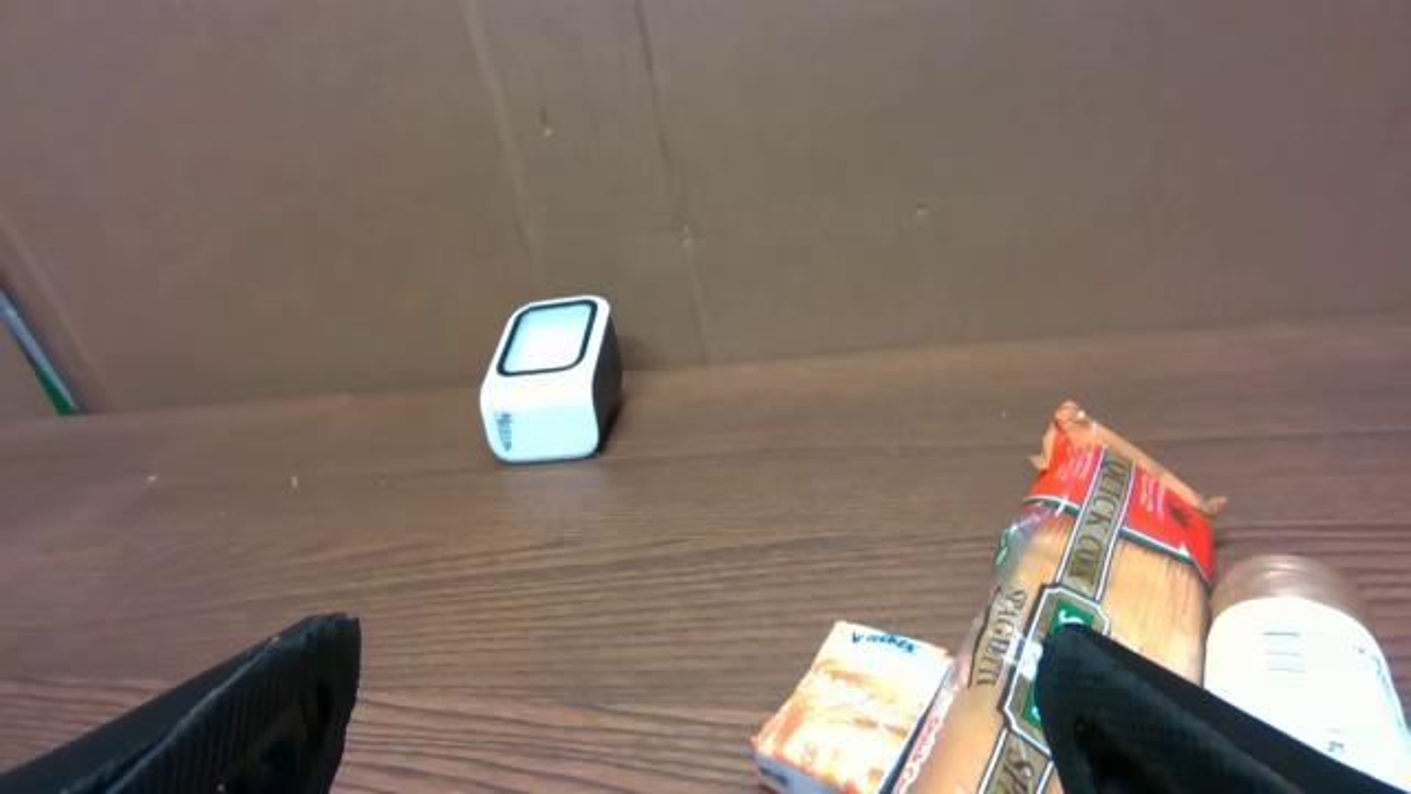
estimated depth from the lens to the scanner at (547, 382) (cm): 52.4
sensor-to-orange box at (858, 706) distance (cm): 26.5
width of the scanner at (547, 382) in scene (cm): 11.2
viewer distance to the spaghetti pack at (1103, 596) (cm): 27.7
